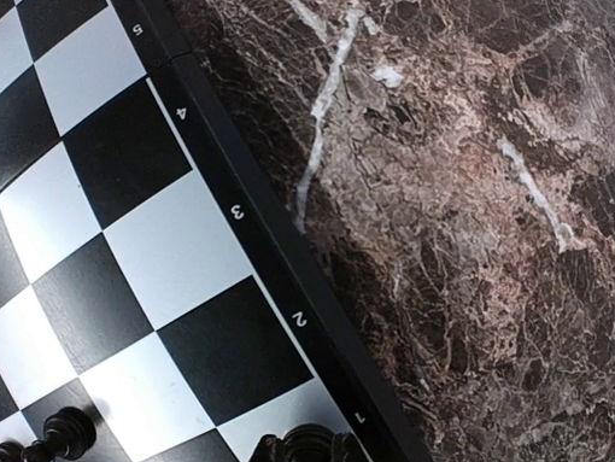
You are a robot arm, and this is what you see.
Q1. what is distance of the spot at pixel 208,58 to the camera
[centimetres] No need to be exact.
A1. 12

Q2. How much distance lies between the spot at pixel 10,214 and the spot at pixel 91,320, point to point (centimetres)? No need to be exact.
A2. 4

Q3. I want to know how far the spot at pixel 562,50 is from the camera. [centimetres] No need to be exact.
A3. 12

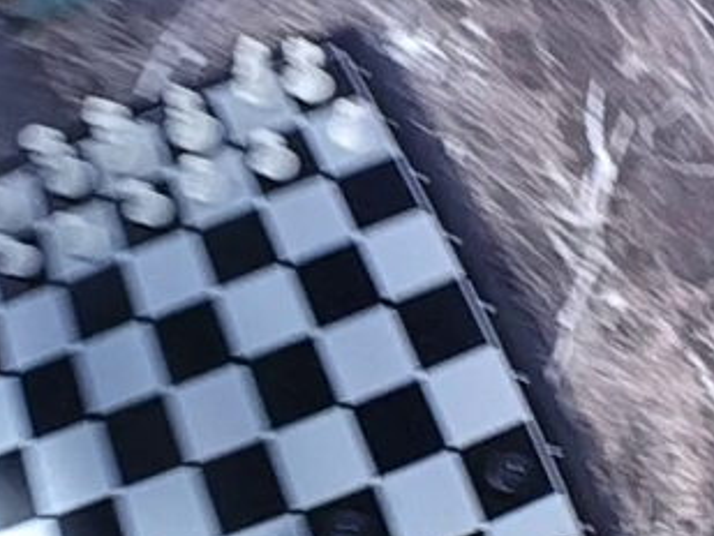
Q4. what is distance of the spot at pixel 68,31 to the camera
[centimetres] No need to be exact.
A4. 41

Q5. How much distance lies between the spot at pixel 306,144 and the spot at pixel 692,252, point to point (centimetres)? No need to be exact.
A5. 18

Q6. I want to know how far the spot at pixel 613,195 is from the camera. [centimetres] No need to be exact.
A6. 35

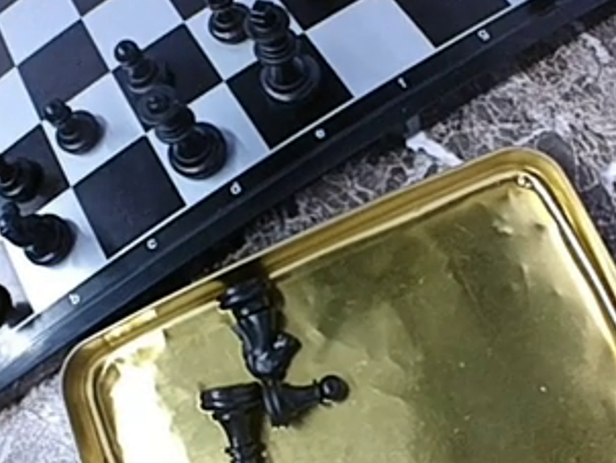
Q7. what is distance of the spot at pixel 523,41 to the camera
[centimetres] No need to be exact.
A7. 22

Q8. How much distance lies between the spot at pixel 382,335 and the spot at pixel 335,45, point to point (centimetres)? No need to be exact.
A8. 10

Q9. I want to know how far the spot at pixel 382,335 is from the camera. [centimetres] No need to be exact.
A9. 21

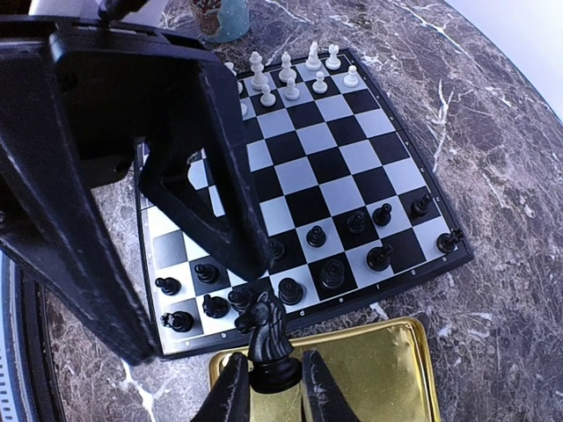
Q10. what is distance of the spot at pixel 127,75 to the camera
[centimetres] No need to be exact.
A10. 8

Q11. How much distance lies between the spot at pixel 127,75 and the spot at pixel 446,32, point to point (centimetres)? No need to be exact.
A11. 48

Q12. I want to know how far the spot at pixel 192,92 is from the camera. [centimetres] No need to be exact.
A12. 10

